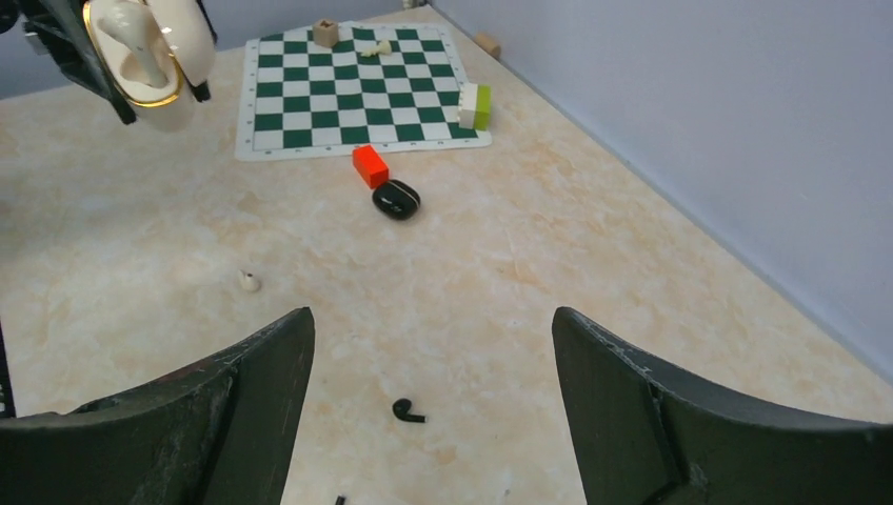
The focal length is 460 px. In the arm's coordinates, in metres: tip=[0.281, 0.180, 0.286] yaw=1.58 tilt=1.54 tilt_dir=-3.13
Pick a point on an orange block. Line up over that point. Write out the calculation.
Orange block: at (370, 165)
Where the gripper would land: (396, 494)
Offset right in the picture ≈ -0.058 m
Offset up in the picture ≈ 0.348 m
Picture right, in the arm's axes = (cos(yaw), sin(yaw)) = (cos(1.58), sin(1.58)) = (-0.009, 1.000)
Picture up, in the arm's axes = (-sin(yaw), cos(yaw)) = (-1.000, -0.009)
Move = offset right × picture right + offset up × picture up = -0.058 × (-0.009, 1.000) + 0.348 × (-1.000, -0.009) = (-0.347, -0.061) m
New position = tip + move = (0.281, 0.180) + (-0.347, -0.061) = (-0.066, 0.119) m
Distance to move = √((-0.347)² + (-0.061)²) = 0.352 m
Lined up already (within 0.02 m)? 0.352 ≥ 0.02, so no
